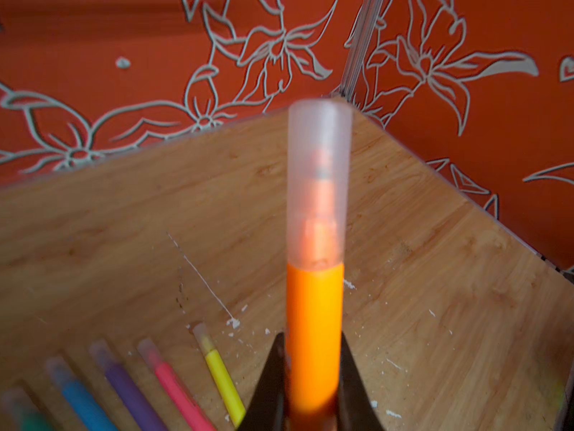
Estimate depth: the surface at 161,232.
about 39.4 centimetres

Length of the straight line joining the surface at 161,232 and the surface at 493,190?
about 71.5 centimetres

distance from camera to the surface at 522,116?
about 45.1 centimetres

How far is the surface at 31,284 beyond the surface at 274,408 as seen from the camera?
about 26.6 centimetres

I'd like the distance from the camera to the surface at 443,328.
about 35.6 centimetres

